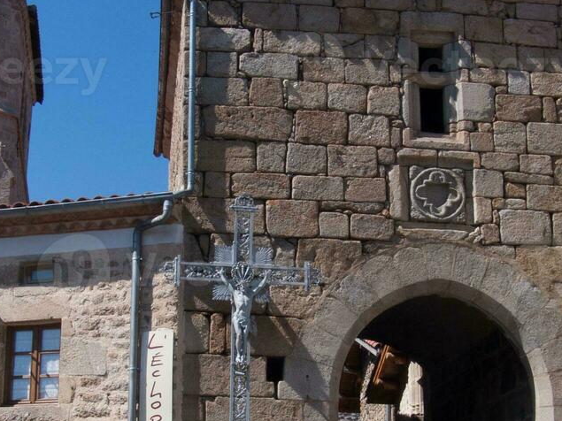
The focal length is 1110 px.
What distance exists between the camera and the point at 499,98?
11801 mm

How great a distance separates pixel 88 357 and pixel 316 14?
431cm

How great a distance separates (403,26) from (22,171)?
17320 millimetres

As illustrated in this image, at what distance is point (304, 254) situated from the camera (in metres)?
11.0

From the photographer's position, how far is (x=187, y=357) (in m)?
10.5

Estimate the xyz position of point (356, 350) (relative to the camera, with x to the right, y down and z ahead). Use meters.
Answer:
(1.40, 2.60, 20.42)

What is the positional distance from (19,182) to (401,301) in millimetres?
17133

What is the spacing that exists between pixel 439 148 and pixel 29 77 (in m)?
18.2

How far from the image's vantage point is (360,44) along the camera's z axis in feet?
38.9

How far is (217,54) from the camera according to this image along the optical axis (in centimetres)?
1160

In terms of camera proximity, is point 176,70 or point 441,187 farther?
point 176,70

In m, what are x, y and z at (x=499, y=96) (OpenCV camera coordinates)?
(2.31, -1.20, 11.81)

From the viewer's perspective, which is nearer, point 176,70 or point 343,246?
point 343,246

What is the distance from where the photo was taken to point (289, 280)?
34.8 feet

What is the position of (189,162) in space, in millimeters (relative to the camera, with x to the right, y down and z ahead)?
(-903, -474, 11080)

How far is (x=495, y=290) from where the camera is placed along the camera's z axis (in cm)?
1109

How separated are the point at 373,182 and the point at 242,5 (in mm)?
2337

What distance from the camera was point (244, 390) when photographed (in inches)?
392

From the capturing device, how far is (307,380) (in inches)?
418

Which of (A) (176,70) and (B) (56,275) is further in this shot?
(A) (176,70)

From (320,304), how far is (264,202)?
46.3 inches
